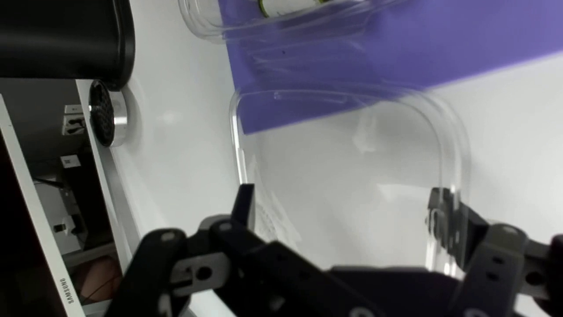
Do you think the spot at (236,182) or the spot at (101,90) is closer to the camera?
The spot at (236,182).
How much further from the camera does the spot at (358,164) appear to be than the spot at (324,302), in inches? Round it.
6 inches.
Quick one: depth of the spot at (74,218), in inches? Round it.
72 inches.
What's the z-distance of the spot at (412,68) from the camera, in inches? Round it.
7 inches.
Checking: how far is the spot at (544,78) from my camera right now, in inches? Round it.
6 inches.
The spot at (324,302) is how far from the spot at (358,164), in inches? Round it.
6 inches.
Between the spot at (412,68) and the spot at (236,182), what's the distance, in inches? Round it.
8 inches.
